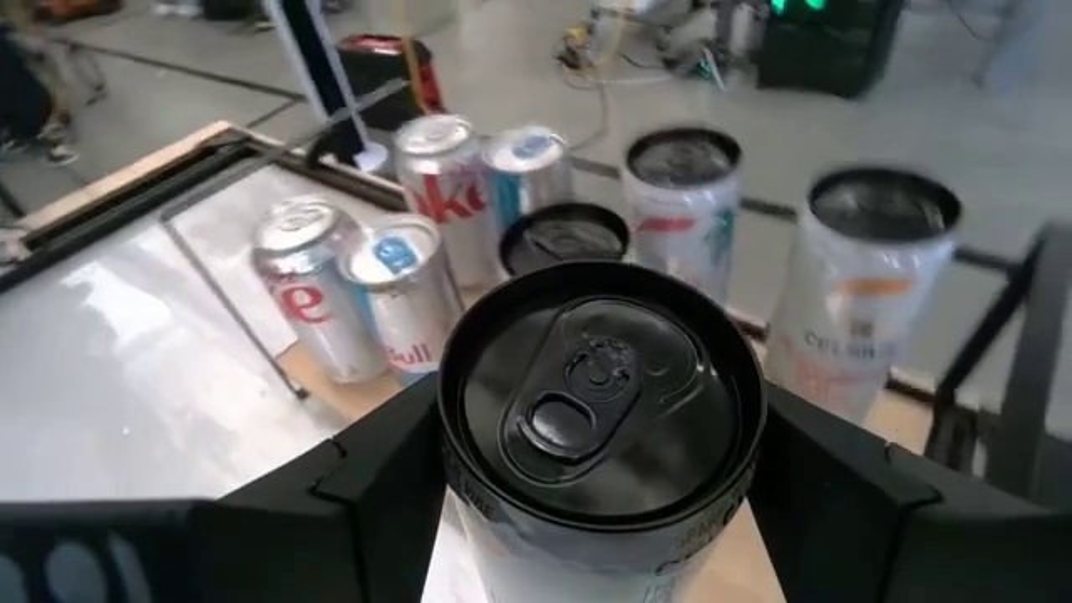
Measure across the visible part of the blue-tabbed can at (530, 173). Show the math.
Actual size ≈ 4.7 cm
Endpoints: (490, 183), (568, 164)
Apparent size = √((568 - 490)² + (183 - 164)²) = 80 px
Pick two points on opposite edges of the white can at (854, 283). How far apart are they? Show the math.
Actual size ≈ 5.4 cm
Endpoints: (792, 252), (916, 314)
Apparent size = √((916 - 792)² + (314 - 252)²) = 139 px
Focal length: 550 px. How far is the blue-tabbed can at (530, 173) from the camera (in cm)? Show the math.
Depth = focal length × actual size / apparent size = 550 × 4.7 / 80 = 32.3 cm
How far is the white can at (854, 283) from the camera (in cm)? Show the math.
Depth = focal length × actual size / apparent size = 550 × 5.4 / 139 = 21.4 cm
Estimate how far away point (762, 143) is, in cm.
204.4
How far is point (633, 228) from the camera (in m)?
0.27
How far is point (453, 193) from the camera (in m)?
0.38
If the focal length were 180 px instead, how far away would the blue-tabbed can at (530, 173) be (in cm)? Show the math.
Depth = focal length × actual size / apparent size = 180 × 4.7 / 80 = 10.6 cm
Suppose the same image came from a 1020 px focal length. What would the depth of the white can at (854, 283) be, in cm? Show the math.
Depth = focal length × actual size / apparent size = 1020 × 5.4 / 139 = 39.6 cm
